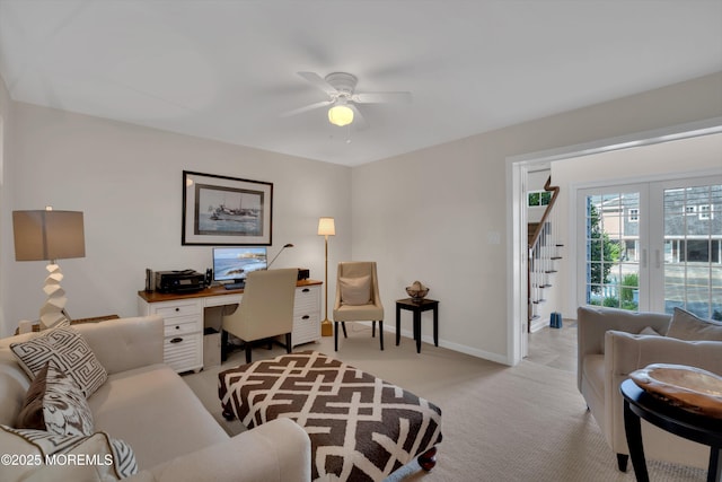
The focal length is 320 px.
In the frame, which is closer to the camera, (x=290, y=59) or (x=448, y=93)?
(x=290, y=59)

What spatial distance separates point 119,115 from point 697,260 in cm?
602

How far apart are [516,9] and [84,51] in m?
2.48

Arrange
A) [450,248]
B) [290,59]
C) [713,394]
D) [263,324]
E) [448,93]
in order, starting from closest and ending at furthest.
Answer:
1. [713,394]
2. [290,59]
3. [448,93]
4. [263,324]
5. [450,248]

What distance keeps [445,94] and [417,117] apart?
50cm

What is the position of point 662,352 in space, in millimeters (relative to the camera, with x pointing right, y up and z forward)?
(1391, -515, 1488)

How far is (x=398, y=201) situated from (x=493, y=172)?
1332 mm

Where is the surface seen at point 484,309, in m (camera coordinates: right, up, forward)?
(1.32, -0.74, 3.46)

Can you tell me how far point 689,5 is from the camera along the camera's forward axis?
62.1 inches

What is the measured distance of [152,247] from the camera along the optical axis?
3260mm

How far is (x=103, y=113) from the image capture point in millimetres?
2881

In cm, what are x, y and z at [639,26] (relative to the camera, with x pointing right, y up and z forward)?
(149, 115, 173)

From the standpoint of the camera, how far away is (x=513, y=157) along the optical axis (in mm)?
3197

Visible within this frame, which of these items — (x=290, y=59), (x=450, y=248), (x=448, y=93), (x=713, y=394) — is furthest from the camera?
(x=450, y=248)

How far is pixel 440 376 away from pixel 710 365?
74.0 inches

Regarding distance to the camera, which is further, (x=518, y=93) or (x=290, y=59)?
(x=518, y=93)

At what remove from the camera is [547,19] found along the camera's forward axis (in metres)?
1.69

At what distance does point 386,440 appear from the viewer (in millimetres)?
1488

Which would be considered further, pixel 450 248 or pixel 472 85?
pixel 450 248

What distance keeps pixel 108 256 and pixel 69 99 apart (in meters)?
1.35

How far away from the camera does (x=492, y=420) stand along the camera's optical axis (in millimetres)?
2244

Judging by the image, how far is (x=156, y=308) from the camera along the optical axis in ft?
9.15

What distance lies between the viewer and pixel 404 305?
3713mm
